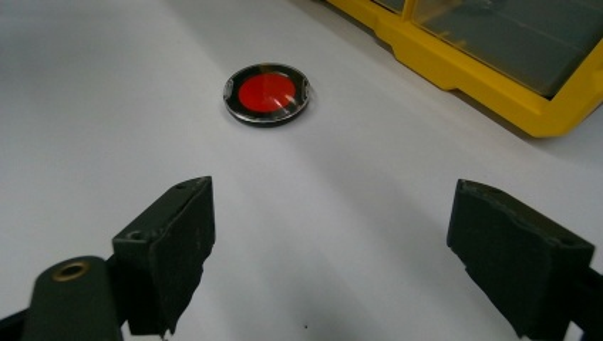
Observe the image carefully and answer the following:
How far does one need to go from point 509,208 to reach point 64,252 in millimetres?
199

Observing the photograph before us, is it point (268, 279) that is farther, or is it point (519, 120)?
point (519, 120)

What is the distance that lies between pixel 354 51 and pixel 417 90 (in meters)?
0.065

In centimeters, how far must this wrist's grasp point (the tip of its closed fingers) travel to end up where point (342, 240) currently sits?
5.8

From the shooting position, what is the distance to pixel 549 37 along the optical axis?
169 mm

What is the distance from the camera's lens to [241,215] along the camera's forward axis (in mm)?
171

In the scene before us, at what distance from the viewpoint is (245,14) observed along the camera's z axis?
11.79 inches

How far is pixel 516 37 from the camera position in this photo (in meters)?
0.183

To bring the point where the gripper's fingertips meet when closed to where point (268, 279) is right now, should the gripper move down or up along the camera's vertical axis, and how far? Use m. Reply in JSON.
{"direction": "down", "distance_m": 0.044}

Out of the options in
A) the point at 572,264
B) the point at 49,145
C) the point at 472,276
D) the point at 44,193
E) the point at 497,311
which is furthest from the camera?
the point at 49,145

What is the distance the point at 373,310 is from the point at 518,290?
0.259 ft

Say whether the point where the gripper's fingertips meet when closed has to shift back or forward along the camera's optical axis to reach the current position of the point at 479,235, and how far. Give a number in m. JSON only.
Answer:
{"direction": "back", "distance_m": 0.026}

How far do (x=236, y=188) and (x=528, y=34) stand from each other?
19.2cm

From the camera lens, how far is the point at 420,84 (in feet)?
0.763

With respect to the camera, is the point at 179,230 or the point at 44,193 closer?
the point at 179,230

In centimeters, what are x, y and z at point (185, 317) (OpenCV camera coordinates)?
(-5.3, 6.7, 14.1)

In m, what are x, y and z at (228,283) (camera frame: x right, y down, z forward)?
(-0.035, 0.055, 0.150)

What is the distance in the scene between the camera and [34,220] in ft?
0.566

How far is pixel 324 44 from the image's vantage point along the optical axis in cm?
26.6

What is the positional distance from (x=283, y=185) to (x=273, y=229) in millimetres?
29

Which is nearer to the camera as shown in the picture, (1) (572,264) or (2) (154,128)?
(1) (572,264)

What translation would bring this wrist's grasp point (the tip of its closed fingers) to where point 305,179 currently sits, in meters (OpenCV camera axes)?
(-0.006, -0.003, 0.072)

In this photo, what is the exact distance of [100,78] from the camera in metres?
0.246

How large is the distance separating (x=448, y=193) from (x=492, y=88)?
78 millimetres

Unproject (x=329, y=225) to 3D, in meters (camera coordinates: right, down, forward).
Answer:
(0.016, 0.029, 0.167)

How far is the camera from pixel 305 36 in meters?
0.275

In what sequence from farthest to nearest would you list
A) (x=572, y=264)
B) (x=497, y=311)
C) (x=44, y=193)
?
(x=44, y=193) → (x=497, y=311) → (x=572, y=264)
